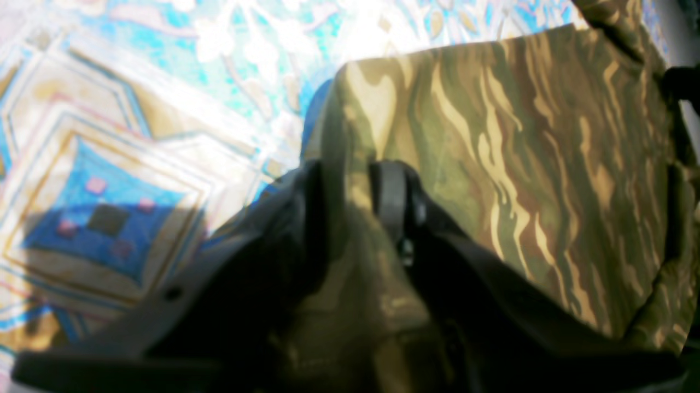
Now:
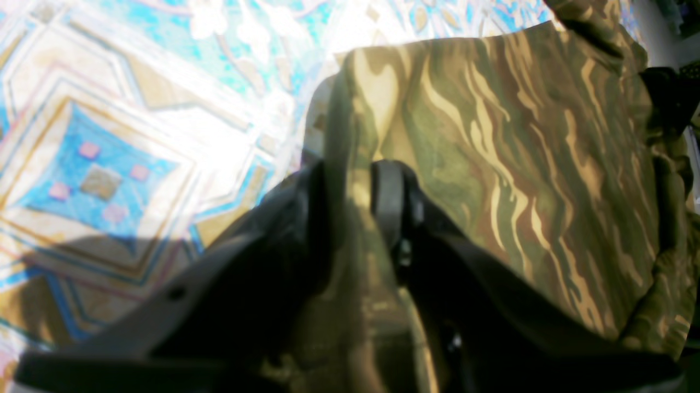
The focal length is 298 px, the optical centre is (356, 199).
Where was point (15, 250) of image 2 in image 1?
[24, 289]
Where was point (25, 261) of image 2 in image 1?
[35, 299]
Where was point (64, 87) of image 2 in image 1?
[68, 120]
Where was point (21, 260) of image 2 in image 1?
[30, 298]
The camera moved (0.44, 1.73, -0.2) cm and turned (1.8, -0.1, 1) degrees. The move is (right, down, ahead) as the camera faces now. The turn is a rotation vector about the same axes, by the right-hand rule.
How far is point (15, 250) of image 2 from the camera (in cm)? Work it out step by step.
Same point in image 1: (24, 289)
Lens distortion: too large to triangulate
Depth by eye ≈ 8.9 cm
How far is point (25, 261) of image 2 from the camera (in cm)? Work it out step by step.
Same point in image 1: (35, 299)
Lens distortion: too large to triangulate
Depth by eye ≈ 8.9 cm
